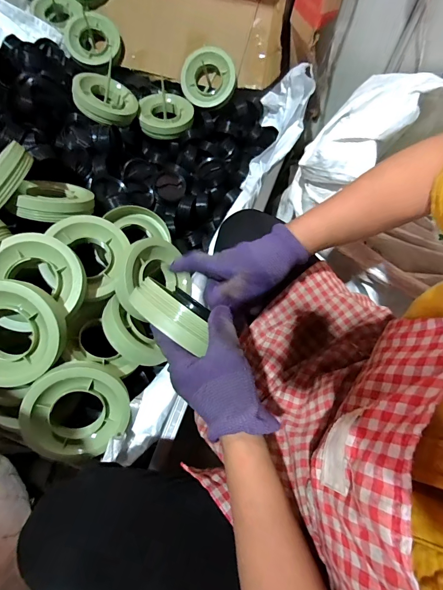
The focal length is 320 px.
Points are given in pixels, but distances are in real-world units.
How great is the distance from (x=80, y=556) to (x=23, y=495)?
8.30 inches

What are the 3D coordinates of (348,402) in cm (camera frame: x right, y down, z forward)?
(11.3, 9.7, 28.5)

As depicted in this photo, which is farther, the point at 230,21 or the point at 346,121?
the point at 230,21

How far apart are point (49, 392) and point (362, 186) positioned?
1.469 ft

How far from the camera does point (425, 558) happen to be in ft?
0.544

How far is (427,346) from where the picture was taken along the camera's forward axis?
0.246 metres

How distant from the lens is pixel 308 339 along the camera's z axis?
1.443ft

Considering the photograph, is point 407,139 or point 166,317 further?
point 407,139

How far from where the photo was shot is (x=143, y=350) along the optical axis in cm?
47.1

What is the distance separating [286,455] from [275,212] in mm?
680

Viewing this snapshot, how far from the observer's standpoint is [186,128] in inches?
29.90

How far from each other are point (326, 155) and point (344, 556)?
507 millimetres

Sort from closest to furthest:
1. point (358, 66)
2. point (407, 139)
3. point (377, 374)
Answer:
point (377, 374) < point (407, 139) < point (358, 66)

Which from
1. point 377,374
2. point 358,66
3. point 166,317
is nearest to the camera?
point 377,374

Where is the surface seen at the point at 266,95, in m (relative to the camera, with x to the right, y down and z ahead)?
(0.113, -0.495, 0.828)

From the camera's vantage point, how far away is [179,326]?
30.9 centimetres

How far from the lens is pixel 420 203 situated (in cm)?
33.6

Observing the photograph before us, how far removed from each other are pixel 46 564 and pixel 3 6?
109.7 cm

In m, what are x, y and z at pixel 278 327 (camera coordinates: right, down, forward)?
(0.080, 0.047, 0.450)

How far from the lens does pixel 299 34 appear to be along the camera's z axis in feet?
2.325

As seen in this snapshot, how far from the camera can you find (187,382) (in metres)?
0.286

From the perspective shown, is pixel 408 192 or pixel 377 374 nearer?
pixel 377 374

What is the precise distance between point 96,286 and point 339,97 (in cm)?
75.0
